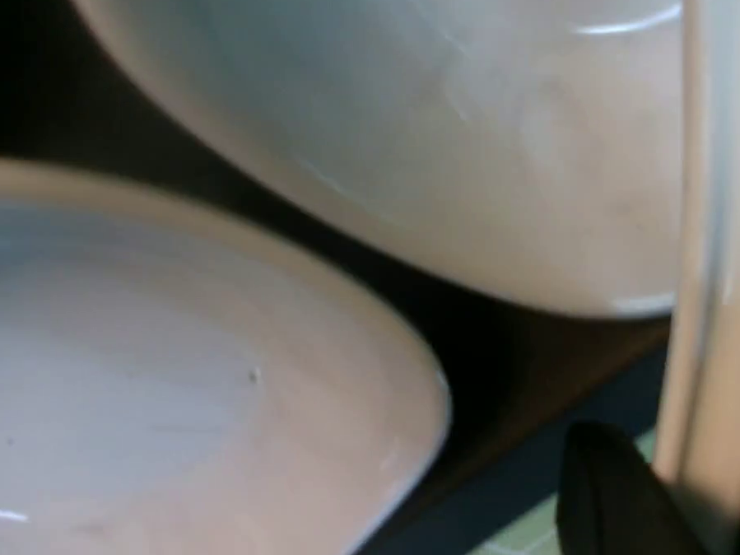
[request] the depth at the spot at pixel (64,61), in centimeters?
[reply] 10.8 centimeters
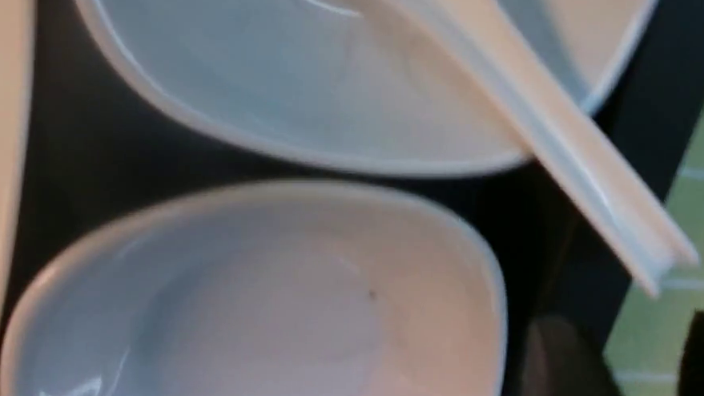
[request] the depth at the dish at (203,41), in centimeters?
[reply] 17.3 centimeters
